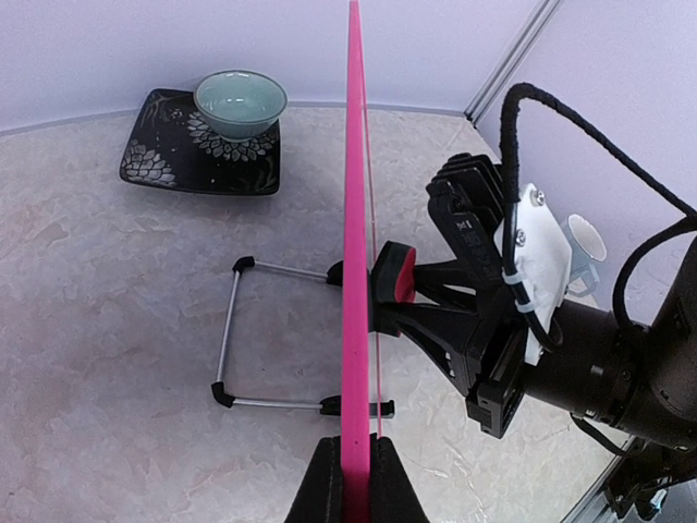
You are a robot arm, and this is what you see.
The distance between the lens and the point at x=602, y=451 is 421 millimeters.
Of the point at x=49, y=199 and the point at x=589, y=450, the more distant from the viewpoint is the point at x=589, y=450.
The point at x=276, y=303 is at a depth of 388 millimeters.
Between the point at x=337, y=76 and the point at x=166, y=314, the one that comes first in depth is the point at x=166, y=314.
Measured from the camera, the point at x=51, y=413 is 244 millimeters away.
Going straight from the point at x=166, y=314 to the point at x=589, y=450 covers 554 millimeters.
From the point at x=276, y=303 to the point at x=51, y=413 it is 248 millimeters.
